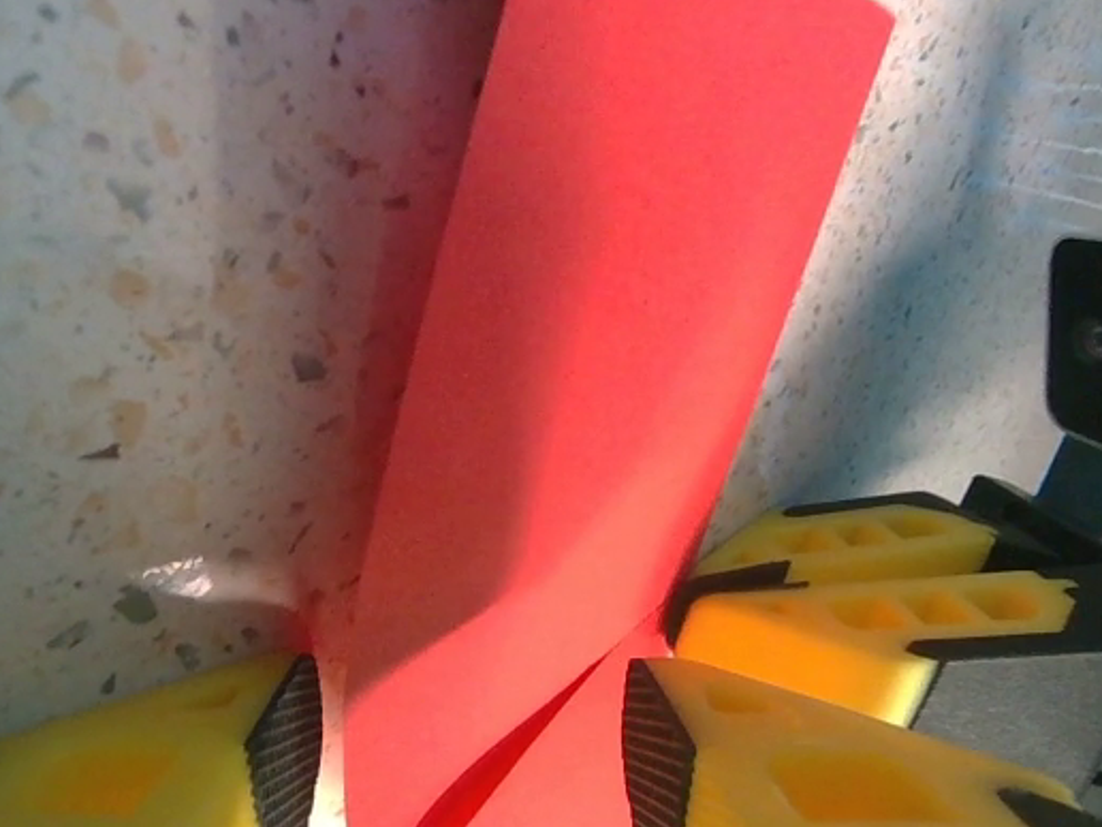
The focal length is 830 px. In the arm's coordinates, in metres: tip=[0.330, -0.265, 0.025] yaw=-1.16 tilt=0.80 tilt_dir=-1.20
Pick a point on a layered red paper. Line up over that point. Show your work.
Layered red paper: pixel (680, 75)
Spot straight below the gripper: (383, 626)
Offset right in the image: about 0.056 m
Offset up in the image: about 0.058 m
Image right, in the arm's axes = (cos(yaw), sin(yaw)) = (cos(-1.16), sin(-1.16)) = (0.399, -0.917)
Image up, in the arm's axes = (-sin(yaw), cos(yaw)) = (0.917, 0.399)
Move = offset right * image right + offset up * image up = 0.056 * (0.399, -0.917) + 0.058 * (0.917, 0.399) = (0.076, -0.028) m
Goal = tip + move = (0.330, -0.265) + (0.076, -0.028) = (0.406, -0.293) m
Distance to move = sqrt(0.076^2 + (-0.028)^2) = 0.081 m
Lined up before the move (within 0.02 m)? 0.081 >= 0.02, so no
